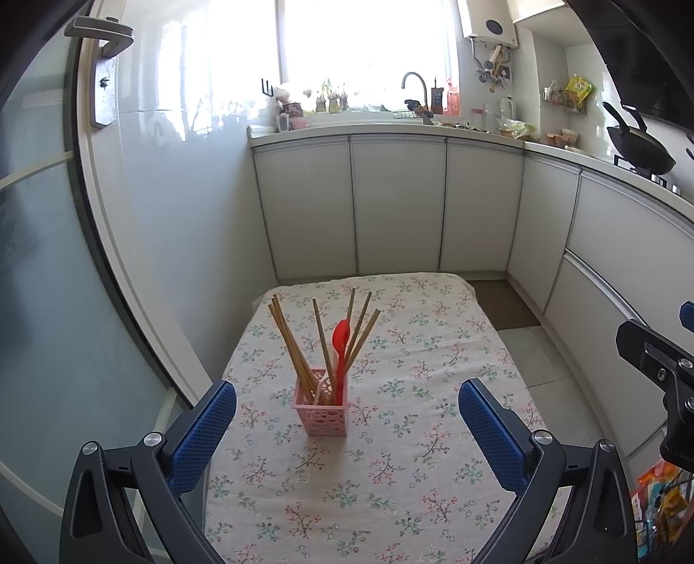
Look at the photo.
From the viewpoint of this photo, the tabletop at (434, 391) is 475 millimetres away.
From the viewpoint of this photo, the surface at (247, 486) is 333 millimetres away.
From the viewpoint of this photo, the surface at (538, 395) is 745 millimetres away.
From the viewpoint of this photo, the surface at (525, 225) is 1037 millimetres away.
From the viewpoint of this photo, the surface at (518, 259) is 1139 millimetres away.
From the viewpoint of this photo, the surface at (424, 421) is 425 millimetres away.
